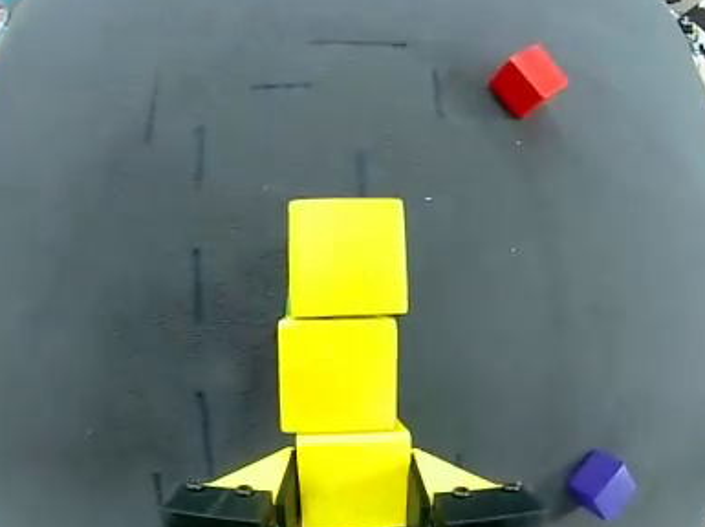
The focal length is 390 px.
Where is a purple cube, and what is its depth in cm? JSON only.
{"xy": [599, 483], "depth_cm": 17.6}
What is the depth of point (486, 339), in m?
0.194
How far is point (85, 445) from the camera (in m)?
0.171
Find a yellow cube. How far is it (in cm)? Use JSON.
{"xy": [347, 244], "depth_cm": 9.8}
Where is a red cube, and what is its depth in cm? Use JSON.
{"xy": [530, 79], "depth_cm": 16.7}
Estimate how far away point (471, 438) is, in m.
0.192
